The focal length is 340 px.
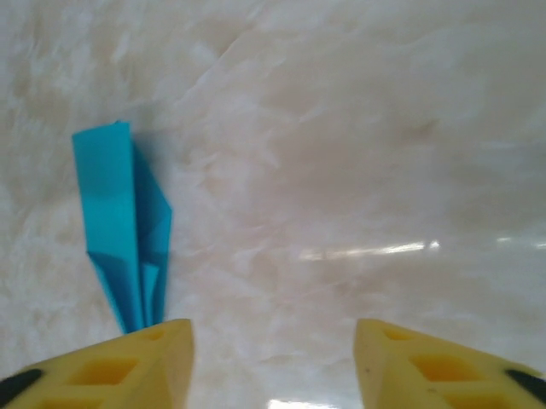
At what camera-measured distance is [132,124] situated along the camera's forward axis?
0.257 metres

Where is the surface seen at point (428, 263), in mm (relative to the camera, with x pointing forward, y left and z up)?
(161, -75, -27)

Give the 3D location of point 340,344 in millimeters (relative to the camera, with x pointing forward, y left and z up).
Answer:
(178, -36, -73)

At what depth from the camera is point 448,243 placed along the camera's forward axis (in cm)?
15.8

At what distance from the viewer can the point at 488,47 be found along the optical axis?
0.506 feet

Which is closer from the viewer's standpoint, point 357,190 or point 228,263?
point 357,190

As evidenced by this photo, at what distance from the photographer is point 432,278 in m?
0.160

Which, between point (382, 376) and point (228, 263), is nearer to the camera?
point (382, 376)

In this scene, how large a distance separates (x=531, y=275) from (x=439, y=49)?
11.3cm

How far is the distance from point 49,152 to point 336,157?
26.9 cm

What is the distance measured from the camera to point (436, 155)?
6.37 inches

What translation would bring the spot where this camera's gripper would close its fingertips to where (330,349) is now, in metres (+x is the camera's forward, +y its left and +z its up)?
(0.087, -0.030, -0.041)

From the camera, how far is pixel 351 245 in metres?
0.178

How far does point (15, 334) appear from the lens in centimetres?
32.0

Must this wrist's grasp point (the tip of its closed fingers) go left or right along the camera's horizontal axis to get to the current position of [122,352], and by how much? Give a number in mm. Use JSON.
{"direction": "left", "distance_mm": 33}

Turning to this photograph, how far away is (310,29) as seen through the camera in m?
0.195

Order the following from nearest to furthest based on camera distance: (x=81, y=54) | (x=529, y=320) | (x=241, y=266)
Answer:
(x=529, y=320) → (x=241, y=266) → (x=81, y=54)

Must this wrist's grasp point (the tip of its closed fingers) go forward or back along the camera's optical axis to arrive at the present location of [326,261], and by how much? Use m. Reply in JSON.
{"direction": "forward", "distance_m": 0.091}

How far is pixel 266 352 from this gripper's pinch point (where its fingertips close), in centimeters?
11.5

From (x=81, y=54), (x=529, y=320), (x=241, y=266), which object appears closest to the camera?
(x=529, y=320)

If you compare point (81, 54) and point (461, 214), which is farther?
point (81, 54)

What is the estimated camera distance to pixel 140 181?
0.825 ft

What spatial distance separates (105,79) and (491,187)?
285 millimetres

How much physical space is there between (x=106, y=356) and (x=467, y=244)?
5.96 inches

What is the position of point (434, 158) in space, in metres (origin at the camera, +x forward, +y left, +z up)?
(0.162, -0.078, 0.024)

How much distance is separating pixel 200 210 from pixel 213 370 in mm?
104
